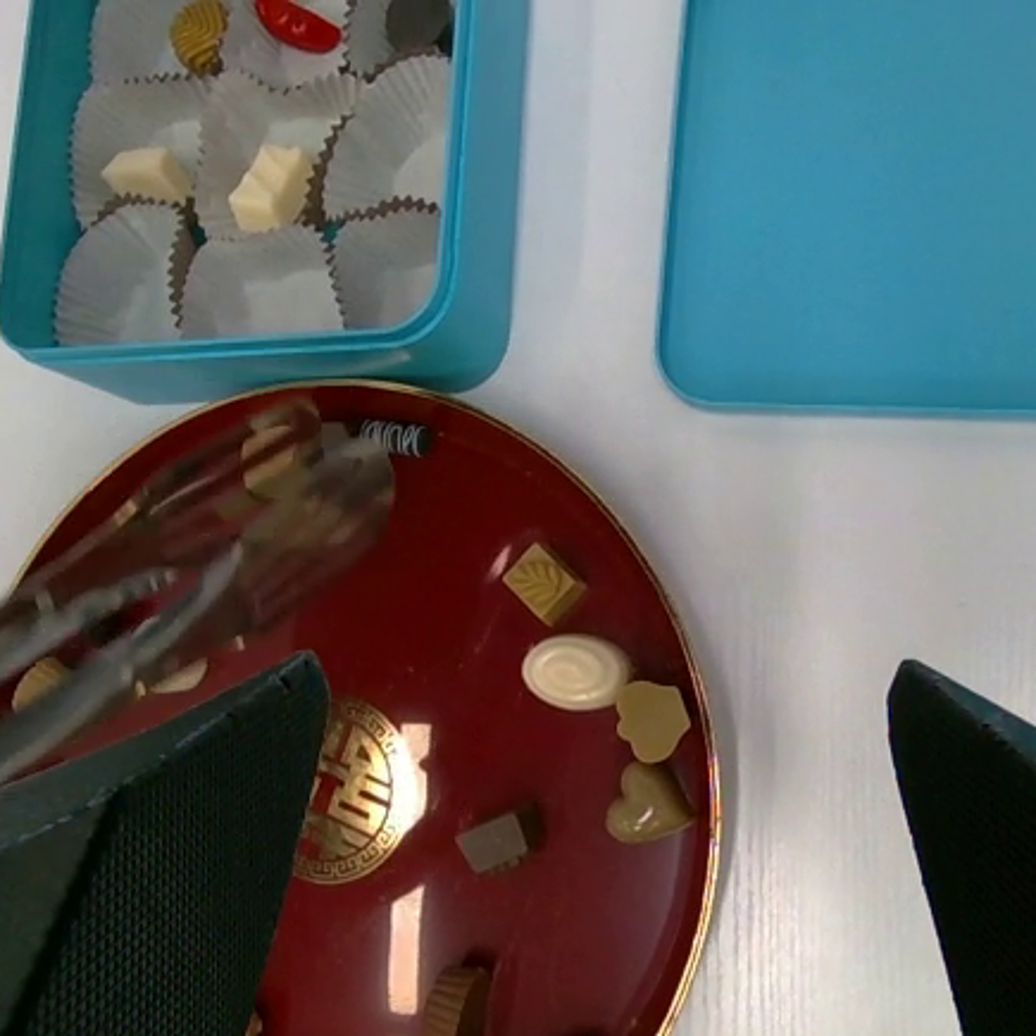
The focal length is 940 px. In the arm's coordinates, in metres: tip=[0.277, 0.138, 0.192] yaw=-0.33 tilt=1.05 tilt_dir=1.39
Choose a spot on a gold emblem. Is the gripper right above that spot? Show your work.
Gold emblem: at (360, 815)
Where the gripper would land: (747, 703)
Gap right in the picture ≈ -0.144 m
Gap up in the picture ≈ -0.042 m
Picture right, in the arm's axes = (cos(yaw), sin(yaw)) = (cos(-0.33), sin(-0.33)) = (0.946, -0.324)
Picture up, in the arm's axes = (-sin(yaw), cos(yaw)) = (0.324, 0.946)
Move = gap right × picture right + gap up × picture up = -0.144 × (0.946, -0.324) + (-0.042) × (0.324, 0.946) = (-0.150, 0.007) m
Target = tip + move = (0.277, 0.138) + (-0.150, 0.007) = (0.127, 0.145) m
Distance to move = √((-0.150)² + 0.007²) = 0.150 m
Lined up (within 0.02 m)? 0.150 ≥ 0.02, so no
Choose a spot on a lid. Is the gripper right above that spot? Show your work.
Lid: at (946, 203)
Where the gripper would land: (747, 703)
Gap right in the picture ≈ 0.074 m
Gap up in the picture ≈ 0.173 m
Picture right, in the arm's axes = (cos(yaw), sin(yaw)) = (cos(-0.33), sin(-0.33)) = (0.946, -0.324)
Picture up, in the arm's axes = (-sin(yaw), cos(yaw)) = (0.324, 0.946)
Move = gap right × picture right + gap up × picture up = 0.074 × (0.946, -0.324) + 0.173 × (0.324, 0.946) = (0.126, 0.140) m
Target = tip + move = (0.277, 0.138) + (0.126, 0.140) = (0.403, 0.278) m
Distance to move = √(0.126² + 0.140²) = 0.188 m
Lined up (within 0.02 m)? 0.188 ≥ 0.02, so no
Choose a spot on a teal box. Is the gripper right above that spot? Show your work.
Teal box: at (451, 346)
Where the gripper would land: (747, 703)
Gap right in the picture ≈ -0.096 m
Gap up in the picture ≈ 0.123 m
Picture right, in the arm's axes = (cos(yaw), sin(yaw)) = (cos(-0.33), sin(-0.33)) = (0.946, -0.324)
Picture up, in the arm's axes = (-sin(yaw), cos(yaw)) = (0.324, 0.946)
Move = gap right × picture right + gap up × picture up = -0.096 × (0.946, -0.324) + 0.123 × (0.324, 0.946) = (-0.051, 0.147) m
Target = tip + move = (0.277, 0.138) + (-0.051, 0.147) = (0.226, 0.285) m
Distance to move = √((-0.051)² + 0.147²) = 0.156 m
Lined up (within 0.02 m)? 0.156 ≥ 0.02, so no
